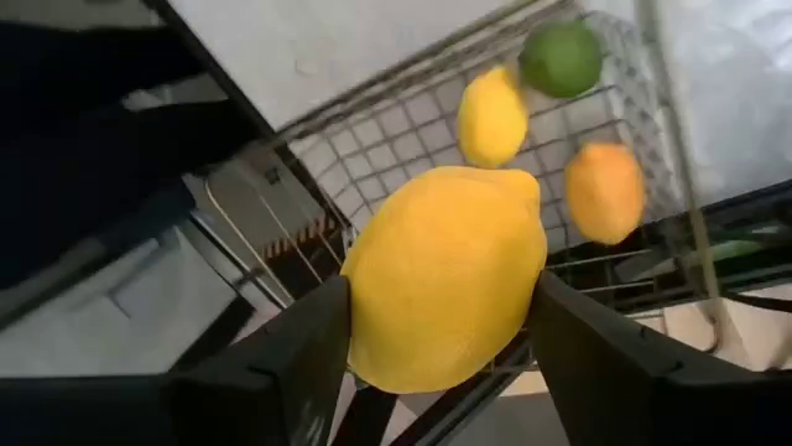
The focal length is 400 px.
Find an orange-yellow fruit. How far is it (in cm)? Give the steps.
Location: (605, 190)
Edge pixels: (605, 143), (605, 244)
Span in the image = 244 - 143 = 101 px
Physical span: about 7.4 cm
Distance = focal length * physical span / span in the image = 400 * 7.4 / 101 = 29.3 cm
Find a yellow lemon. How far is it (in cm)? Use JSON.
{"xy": [447, 279], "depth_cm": 9.5}
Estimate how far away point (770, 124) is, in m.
0.25
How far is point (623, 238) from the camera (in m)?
0.29
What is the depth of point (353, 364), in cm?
10.5
